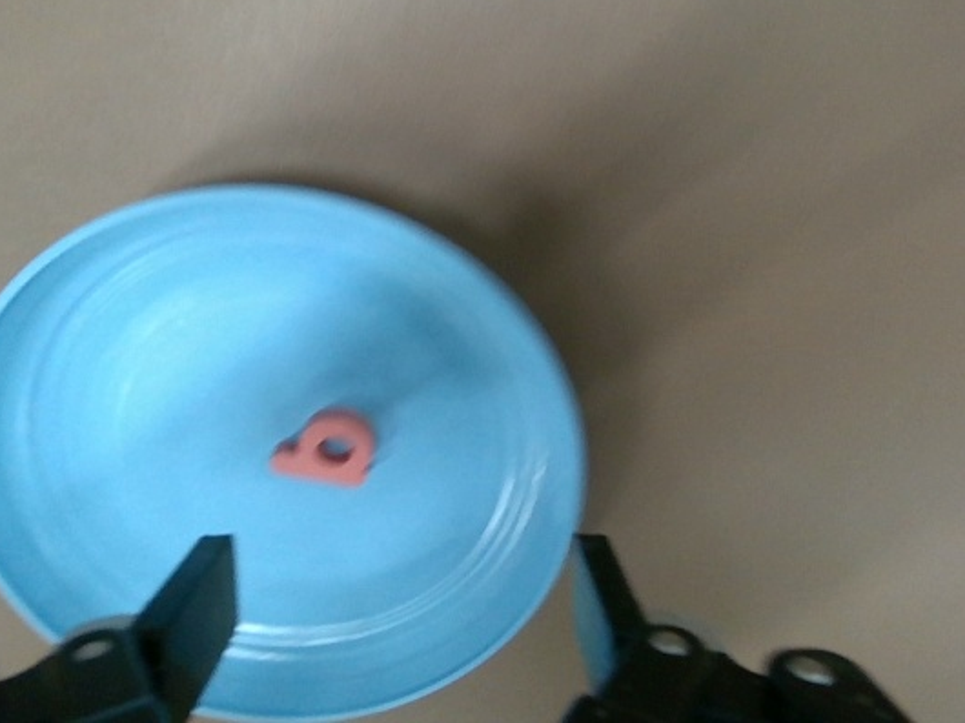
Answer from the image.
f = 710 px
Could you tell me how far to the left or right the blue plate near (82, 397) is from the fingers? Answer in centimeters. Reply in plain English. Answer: The TCP must translate sideways to align with the blue plate near (82, 397), by 11.0 cm left.
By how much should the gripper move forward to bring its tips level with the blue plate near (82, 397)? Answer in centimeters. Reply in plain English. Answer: In the pointing direction, the distance still to close between the jaws and the blue plate near (82, 397) is 6.7 cm.
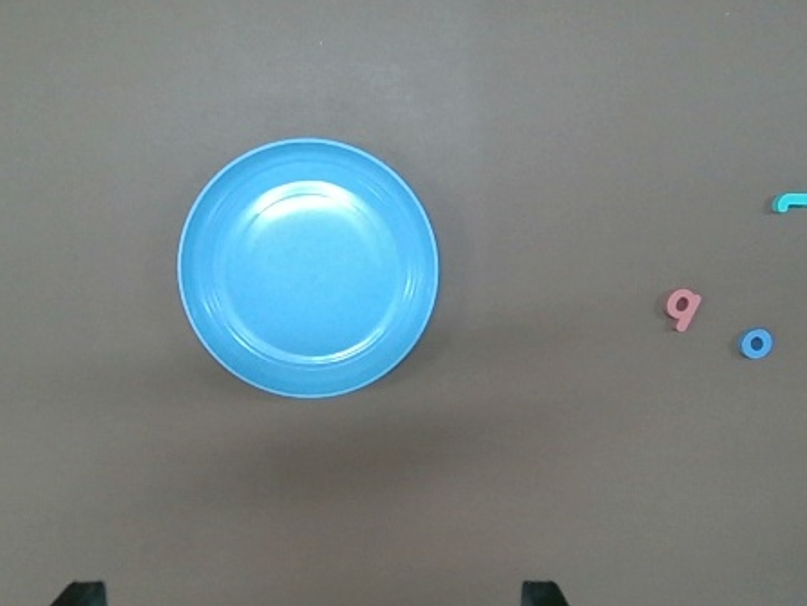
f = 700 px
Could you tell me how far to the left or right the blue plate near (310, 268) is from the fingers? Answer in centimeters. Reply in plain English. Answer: The TCP must translate sideways to align with the blue plate near (310, 268), by 2.9 cm left.
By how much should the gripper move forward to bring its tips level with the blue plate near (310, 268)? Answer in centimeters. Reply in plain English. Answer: In the pointing direction, the distance still to close between the jaws and the blue plate near (310, 268) is 39.4 cm.
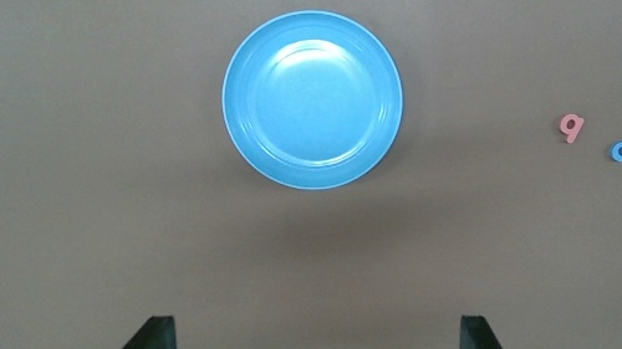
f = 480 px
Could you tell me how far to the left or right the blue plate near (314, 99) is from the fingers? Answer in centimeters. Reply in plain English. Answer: The TCP must translate sideways to align with the blue plate near (314, 99), by 3.1 cm left.
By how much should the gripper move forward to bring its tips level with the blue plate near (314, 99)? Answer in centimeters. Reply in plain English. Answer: In the pointing direction, the distance still to close between the jaws and the blue plate near (314, 99) is 39.1 cm.
